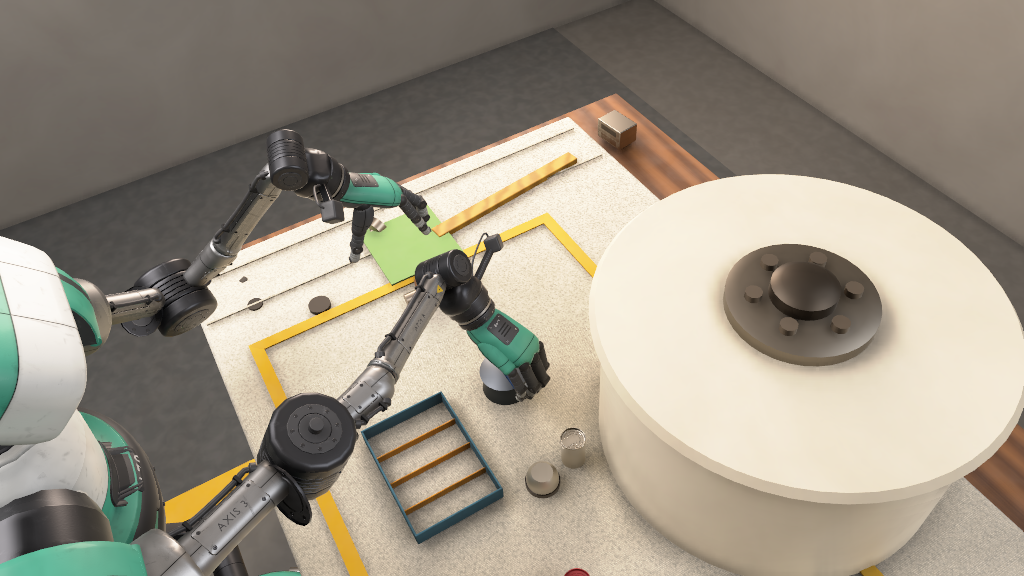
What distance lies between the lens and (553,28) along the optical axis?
345.7 centimetres

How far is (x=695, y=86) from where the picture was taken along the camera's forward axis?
311.1 centimetres

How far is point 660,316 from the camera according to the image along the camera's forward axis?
1012 mm

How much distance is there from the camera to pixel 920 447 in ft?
2.84

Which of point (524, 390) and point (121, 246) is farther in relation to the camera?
point (121, 246)

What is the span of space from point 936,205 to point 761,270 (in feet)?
6.25

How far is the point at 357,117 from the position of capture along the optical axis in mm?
3107

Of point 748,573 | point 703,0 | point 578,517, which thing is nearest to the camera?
point 748,573

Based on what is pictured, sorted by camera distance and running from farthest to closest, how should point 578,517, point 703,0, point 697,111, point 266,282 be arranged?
point 703,0
point 697,111
point 266,282
point 578,517

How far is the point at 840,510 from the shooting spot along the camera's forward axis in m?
0.89

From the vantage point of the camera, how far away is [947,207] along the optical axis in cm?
257.4

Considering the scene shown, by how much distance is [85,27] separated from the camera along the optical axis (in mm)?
2515

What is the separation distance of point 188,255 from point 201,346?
0.42m

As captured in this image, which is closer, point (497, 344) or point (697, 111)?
point (497, 344)

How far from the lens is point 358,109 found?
10.311ft

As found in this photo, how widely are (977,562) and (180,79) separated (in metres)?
2.72

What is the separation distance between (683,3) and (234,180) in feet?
6.59

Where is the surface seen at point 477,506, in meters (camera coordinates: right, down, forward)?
(-0.049, 0.313, 1.131)

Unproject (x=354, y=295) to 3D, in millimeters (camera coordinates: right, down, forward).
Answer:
(-287, 14, 1439)

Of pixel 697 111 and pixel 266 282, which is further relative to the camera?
pixel 697 111

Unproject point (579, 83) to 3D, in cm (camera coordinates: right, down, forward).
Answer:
(27.1, -82.1, 316.5)

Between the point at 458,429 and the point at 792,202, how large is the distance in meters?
0.61

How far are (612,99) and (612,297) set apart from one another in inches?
35.75
